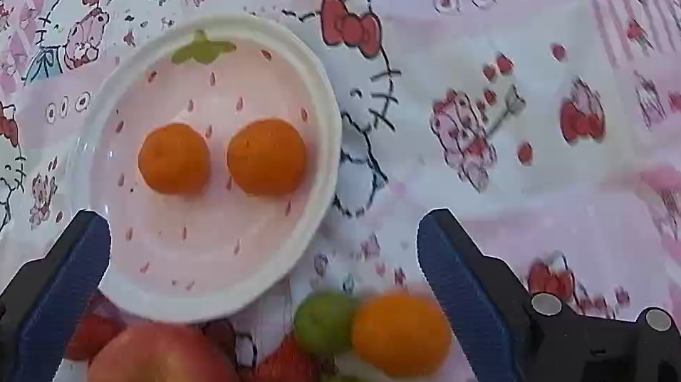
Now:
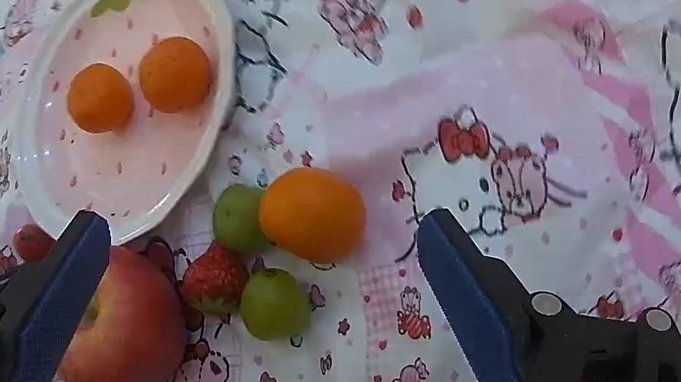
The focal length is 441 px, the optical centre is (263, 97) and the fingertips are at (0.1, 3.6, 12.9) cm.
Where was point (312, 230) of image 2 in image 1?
[396, 349]
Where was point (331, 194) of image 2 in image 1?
[421, 318]
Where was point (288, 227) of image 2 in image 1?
[373, 344]
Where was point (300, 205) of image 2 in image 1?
[391, 326]
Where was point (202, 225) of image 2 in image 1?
[275, 317]
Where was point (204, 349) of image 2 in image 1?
out of view
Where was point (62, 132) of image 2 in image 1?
[121, 178]
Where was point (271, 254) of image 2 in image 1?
[344, 358]
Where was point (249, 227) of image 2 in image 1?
[334, 336]
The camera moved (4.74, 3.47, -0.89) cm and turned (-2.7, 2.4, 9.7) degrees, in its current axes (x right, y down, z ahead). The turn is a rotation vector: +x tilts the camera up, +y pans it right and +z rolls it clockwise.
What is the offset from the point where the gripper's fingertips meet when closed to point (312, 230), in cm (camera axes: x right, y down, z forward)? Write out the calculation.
In image 1: (396, 349)
Lens distortion: too large to triangulate
Depth ≈ 16.2 cm
Right of the camera ≈ 1.9 cm
Down from the camera ≈ 5.1 cm
Offset = (right, down, depth) - fingertips = (1.9, 5.1, 16.2) - (0.1, 3.6, 12.9) = (1.8, 1.5, 3.3) cm
Between the fingers? no
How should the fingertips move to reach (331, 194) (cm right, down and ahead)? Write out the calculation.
In image 1: (421, 318)
Lens distortion: too large to triangulate
Depth ≈ 16.3 cm
Right of the camera = (x - centre x) · depth / focal length = (331 - 263) · 16.3 / 441 = 2.5 cm
Down from the camera = (y - centre y) · depth / focal length = (194 - 97) · 16.3 / 441 = 3.6 cm
Offset = (right, down, depth) - fingertips = (2.5, 3.6, 16.3) - (0.1, 3.6, 12.9) = (2.4, 0.0, 3.4) cm
Between the fingers? no
